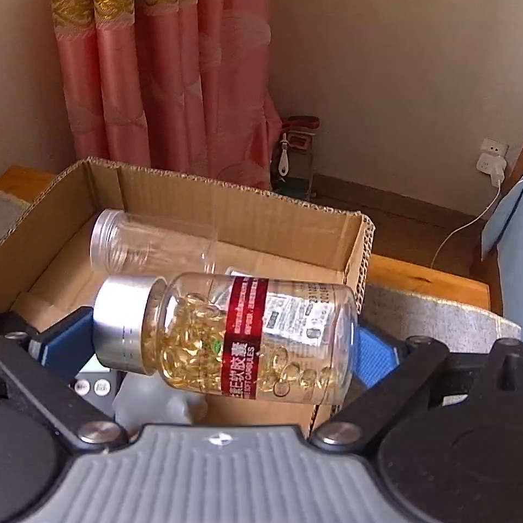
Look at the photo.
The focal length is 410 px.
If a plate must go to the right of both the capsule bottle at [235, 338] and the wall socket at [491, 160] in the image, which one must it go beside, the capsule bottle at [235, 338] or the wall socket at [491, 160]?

the wall socket

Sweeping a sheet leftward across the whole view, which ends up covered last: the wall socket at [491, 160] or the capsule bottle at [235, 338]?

the capsule bottle

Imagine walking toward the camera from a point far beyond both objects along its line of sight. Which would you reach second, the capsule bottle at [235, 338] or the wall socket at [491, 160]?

the capsule bottle

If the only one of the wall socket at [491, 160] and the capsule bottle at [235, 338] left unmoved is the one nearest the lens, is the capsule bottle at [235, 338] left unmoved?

yes

